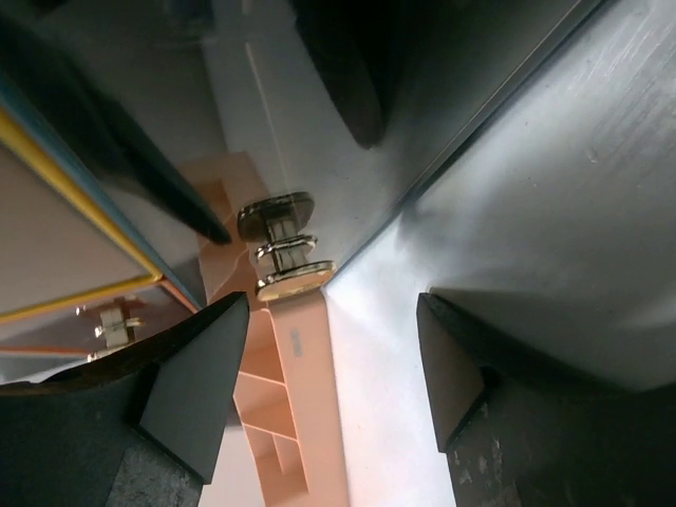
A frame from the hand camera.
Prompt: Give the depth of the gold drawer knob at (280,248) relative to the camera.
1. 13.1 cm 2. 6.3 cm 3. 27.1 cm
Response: 1

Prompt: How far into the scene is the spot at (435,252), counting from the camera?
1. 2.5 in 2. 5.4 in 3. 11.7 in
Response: 2

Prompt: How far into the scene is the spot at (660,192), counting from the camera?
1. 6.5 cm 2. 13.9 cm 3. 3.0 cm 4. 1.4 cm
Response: 1

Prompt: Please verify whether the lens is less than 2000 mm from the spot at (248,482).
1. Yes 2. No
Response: 1

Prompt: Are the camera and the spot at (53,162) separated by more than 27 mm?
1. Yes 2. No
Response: 1

